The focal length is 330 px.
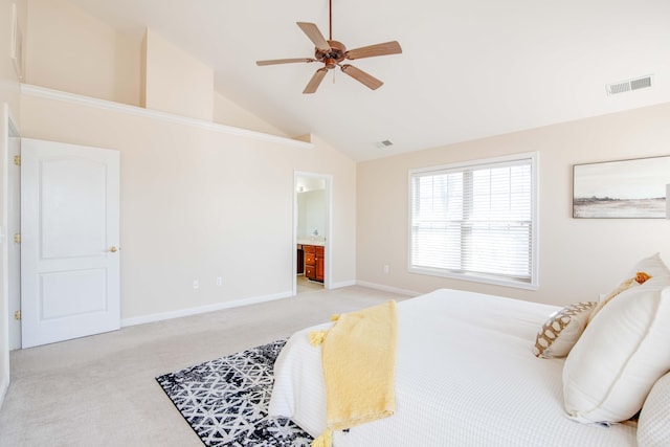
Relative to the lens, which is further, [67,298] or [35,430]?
[67,298]

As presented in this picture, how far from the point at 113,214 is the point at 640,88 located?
18.5 ft

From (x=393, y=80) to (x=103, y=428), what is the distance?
4.15m

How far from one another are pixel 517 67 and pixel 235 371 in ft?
12.9

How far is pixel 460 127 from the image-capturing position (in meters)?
4.54

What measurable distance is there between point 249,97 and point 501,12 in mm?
3672

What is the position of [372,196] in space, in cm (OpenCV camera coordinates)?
(70, -52, 620)

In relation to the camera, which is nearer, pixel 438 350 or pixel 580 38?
pixel 438 350

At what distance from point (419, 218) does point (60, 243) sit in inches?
188

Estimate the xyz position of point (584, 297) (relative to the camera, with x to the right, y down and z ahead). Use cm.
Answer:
(289, 86, 379)

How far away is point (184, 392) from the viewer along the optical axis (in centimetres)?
238

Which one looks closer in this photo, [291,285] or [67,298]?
[67,298]

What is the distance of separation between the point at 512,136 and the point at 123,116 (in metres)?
4.88

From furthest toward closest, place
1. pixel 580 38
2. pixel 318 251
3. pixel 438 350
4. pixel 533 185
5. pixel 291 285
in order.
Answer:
pixel 318 251 > pixel 291 285 > pixel 533 185 > pixel 580 38 > pixel 438 350

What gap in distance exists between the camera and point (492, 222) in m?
4.61

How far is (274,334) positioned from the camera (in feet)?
11.9

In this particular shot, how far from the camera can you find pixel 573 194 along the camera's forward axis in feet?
12.6

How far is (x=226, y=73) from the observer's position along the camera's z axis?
187 inches

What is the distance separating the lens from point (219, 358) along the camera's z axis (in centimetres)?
295

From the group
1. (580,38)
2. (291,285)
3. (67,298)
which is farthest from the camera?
(291,285)

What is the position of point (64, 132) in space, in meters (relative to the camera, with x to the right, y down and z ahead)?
(-2.91, -0.98, 3.52)

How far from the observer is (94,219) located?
11.8 ft

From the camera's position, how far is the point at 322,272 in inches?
257
